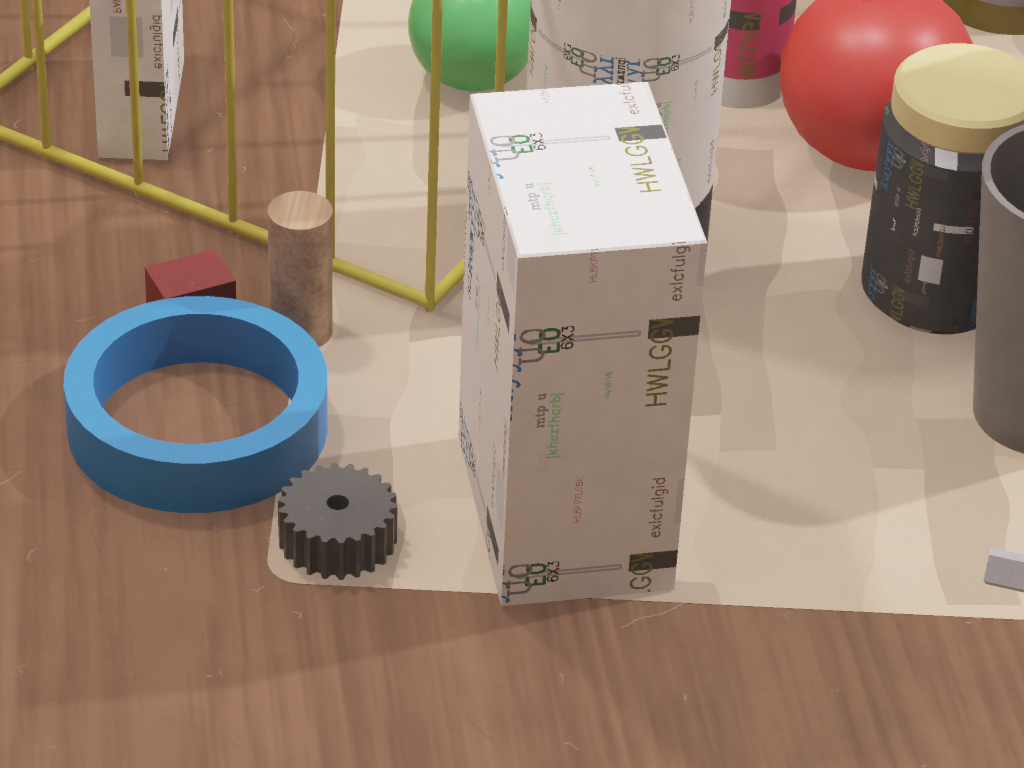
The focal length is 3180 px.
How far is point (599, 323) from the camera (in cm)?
105.1
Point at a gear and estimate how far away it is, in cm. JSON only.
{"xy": [337, 521], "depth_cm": 113.2}
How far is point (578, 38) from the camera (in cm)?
118.7
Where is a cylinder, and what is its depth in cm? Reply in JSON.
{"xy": [302, 261], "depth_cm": 120.6}
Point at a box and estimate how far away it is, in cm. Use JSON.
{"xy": [577, 340], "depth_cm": 105.4}
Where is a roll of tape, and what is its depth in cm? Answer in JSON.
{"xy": [196, 465], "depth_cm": 114.4}
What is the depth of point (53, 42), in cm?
138.1
